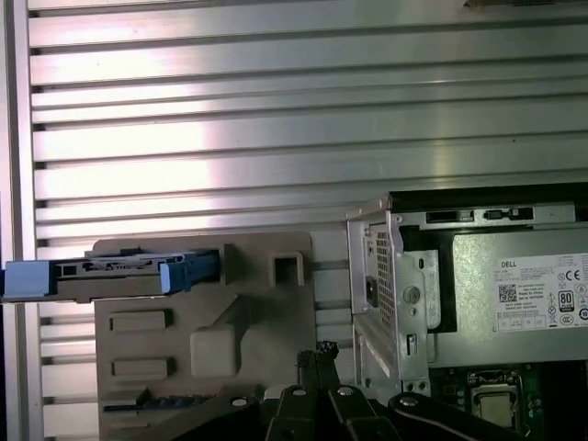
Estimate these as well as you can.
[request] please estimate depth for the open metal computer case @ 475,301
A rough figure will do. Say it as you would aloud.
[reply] Twenty-one centimetres
